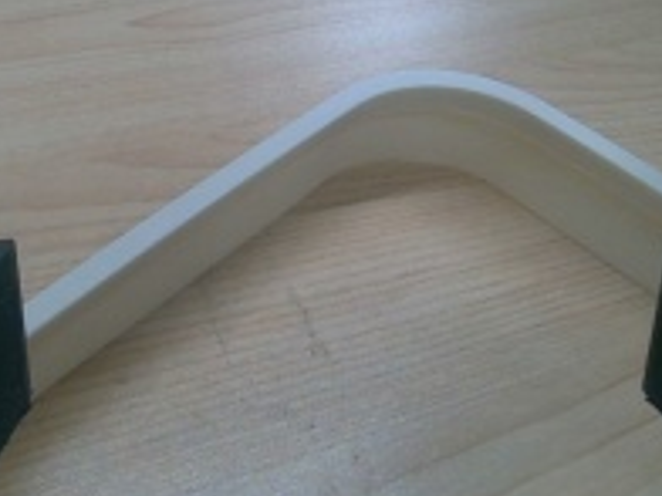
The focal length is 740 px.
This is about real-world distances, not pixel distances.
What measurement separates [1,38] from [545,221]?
6.67 inches

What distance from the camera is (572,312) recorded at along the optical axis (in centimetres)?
19.2

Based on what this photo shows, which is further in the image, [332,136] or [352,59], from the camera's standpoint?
[352,59]

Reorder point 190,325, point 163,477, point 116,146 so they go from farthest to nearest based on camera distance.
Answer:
1. point 116,146
2. point 190,325
3. point 163,477

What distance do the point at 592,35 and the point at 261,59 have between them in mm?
120

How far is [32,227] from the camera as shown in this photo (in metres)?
0.177

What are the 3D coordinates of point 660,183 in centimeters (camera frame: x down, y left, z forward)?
(-1.5, -7.5, 17.7)

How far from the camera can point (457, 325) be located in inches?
7.20

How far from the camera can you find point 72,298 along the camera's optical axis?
5.18 inches

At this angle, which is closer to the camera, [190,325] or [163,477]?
[163,477]

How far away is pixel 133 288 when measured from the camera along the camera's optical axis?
157mm

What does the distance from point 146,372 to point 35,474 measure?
31mm

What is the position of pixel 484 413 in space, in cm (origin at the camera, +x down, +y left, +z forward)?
(3.7, -3.4, 17.0)

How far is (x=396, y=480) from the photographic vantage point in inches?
6.18

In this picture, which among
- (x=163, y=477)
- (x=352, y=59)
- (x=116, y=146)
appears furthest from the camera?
(x=352, y=59)

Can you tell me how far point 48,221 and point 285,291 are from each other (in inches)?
2.46

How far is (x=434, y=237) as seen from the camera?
198 millimetres

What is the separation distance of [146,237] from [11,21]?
121mm

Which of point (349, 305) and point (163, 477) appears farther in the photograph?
point (349, 305)

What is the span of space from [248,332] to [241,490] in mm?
37

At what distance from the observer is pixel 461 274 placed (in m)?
0.192

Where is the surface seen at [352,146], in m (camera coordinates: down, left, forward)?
(-0.027, -0.005, 0.198)

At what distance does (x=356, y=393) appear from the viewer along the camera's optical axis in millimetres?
167
